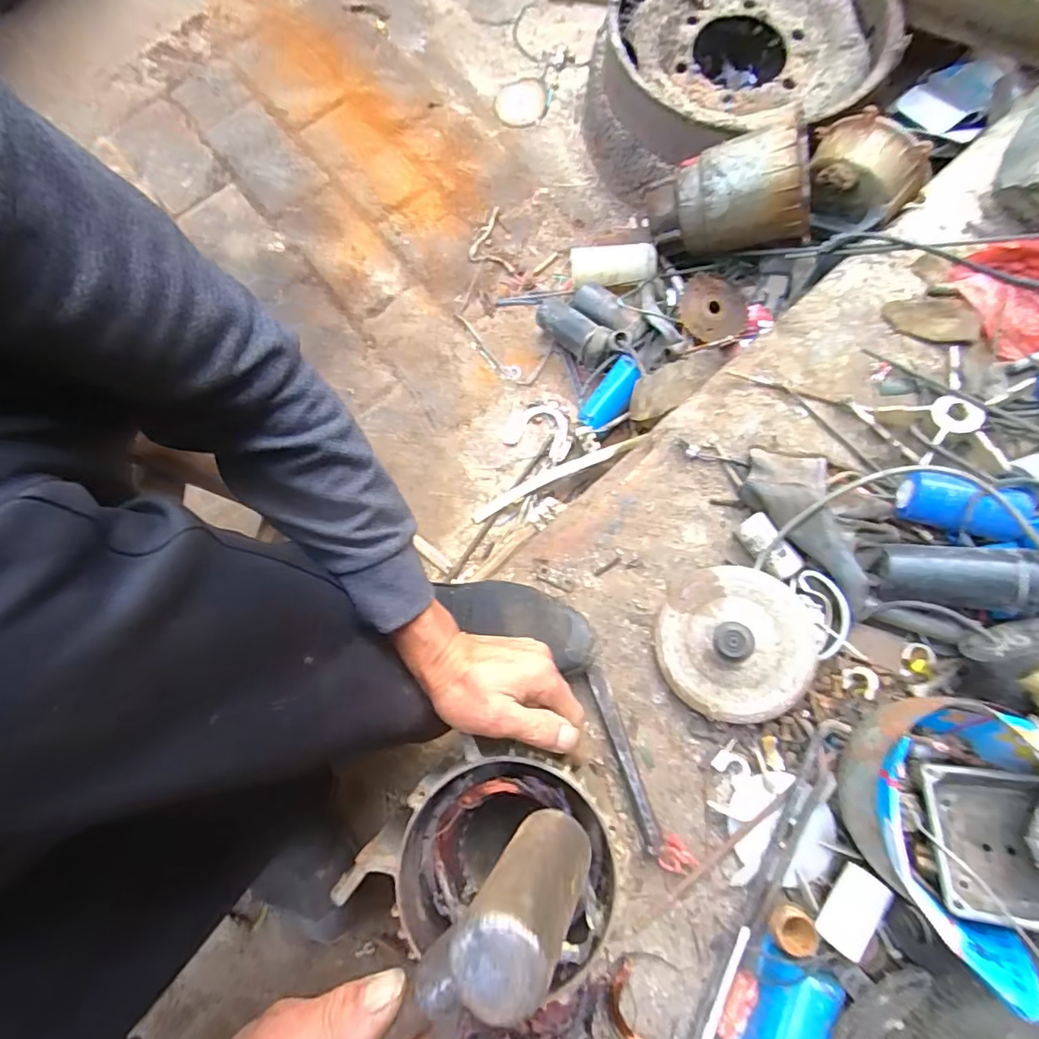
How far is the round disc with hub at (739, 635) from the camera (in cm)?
52.0
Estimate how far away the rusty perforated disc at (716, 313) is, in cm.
74.0
